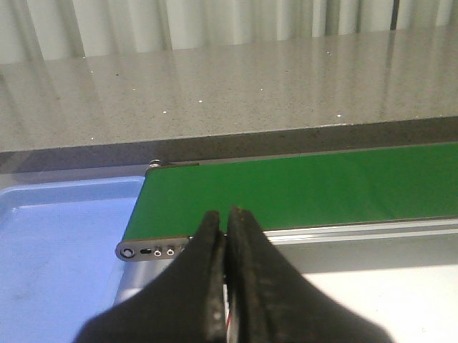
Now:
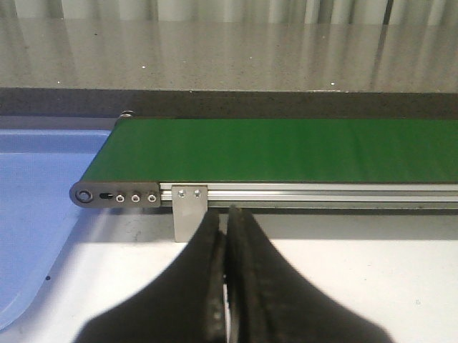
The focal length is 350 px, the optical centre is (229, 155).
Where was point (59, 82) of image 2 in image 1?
[92, 138]
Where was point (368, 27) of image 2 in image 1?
[375, 36]
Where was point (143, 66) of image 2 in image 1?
[164, 111]
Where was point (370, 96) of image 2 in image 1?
[375, 126]
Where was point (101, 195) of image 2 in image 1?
[141, 251]
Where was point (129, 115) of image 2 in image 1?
[156, 165]
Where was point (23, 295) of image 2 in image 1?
out of view
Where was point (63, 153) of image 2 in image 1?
[101, 199]
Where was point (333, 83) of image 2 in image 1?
[339, 115]
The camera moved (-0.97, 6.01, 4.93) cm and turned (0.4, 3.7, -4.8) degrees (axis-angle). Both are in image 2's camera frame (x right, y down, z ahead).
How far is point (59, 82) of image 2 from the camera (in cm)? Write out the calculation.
Same point in image 1: (92, 138)
Lens distortion: small
Corrected for the turn = (92, 138) rotated by (-0.4, -3.7, 4.8) degrees = (67, 127)
Shift in y = 127 − 82 = 45 px
Pixels from centre = 127 − 155 = -28 px
Depth = (focal length × move down − pixels from centre × move ahead) ÷ shift = (350 × 6.01 − (-28) × 4.93) ÷ 45 = (2103.5 − (-138.04)) ÷ 45 = 2241.54 ÷ 45 = 49.8 cm
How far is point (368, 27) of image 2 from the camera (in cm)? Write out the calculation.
Same point in image 1: (375, 36)
Lens distortion: small
Corrected for the turn = (375, 36) rotated by (-0.4, -3.7, 4.8) degrees = (358, 53)
Shift in y = 53 − 27 = 26 px
Pixels from centre = 53 − 155 = -102 px
Depth = (focal length × move down − pixels from centre × move ahead) ÷ shift = (350 × 6.01 − (-102) × 4.93) ÷ 26 = (2103.5 − (-502.86)) ÷ 26 = 2606.36 ÷ 26 = 100.2 cm
